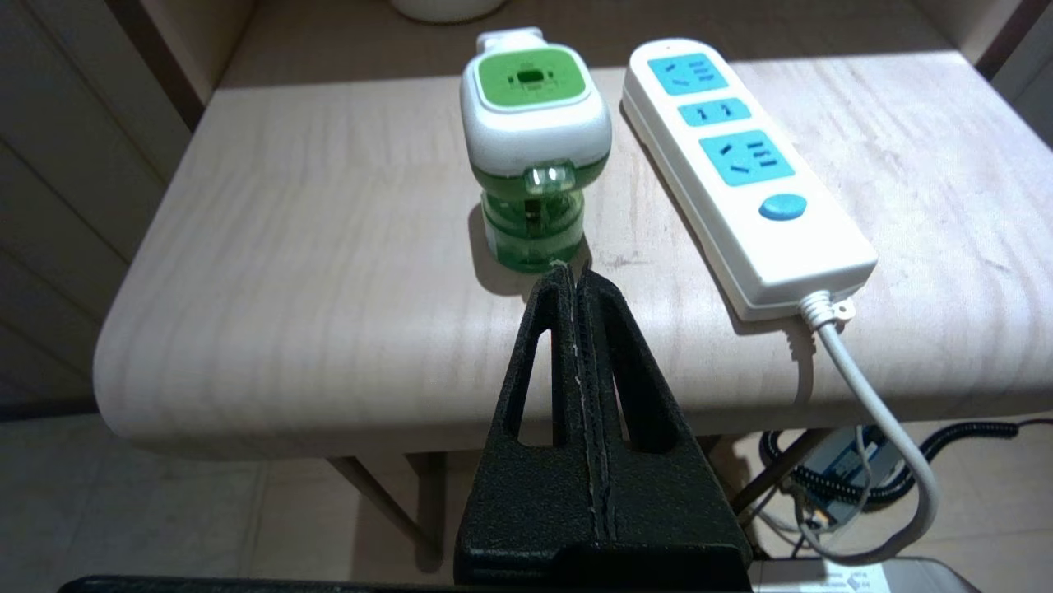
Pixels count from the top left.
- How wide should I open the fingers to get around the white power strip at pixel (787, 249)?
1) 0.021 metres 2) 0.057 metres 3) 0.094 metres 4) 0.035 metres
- 2)
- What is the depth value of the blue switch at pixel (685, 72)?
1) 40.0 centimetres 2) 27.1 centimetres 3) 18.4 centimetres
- 2)
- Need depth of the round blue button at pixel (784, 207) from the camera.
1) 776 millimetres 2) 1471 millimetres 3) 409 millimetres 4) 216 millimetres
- 4)
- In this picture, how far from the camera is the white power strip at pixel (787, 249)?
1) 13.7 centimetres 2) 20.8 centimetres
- 2)
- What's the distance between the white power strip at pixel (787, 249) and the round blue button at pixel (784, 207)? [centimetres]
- 2.0 centimetres
